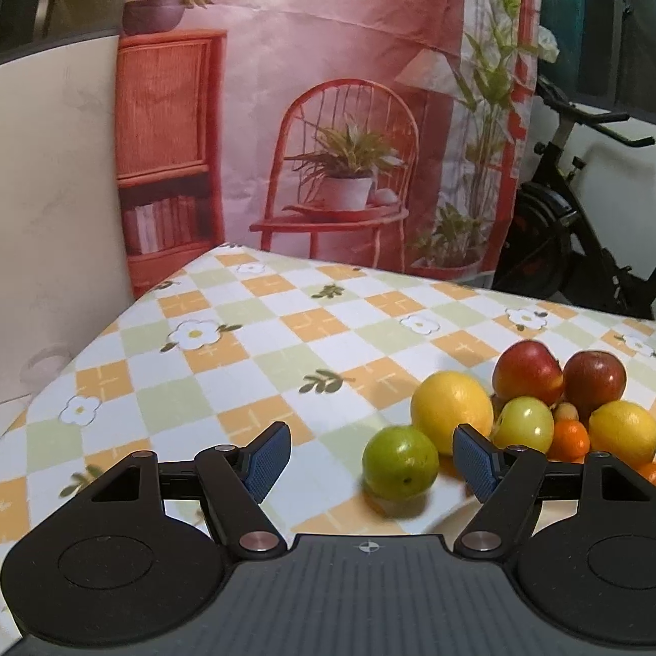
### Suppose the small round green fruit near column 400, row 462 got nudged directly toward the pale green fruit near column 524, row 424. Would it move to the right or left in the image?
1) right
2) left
1

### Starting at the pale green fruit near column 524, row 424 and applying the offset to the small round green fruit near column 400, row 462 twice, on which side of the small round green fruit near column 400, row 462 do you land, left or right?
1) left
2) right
1

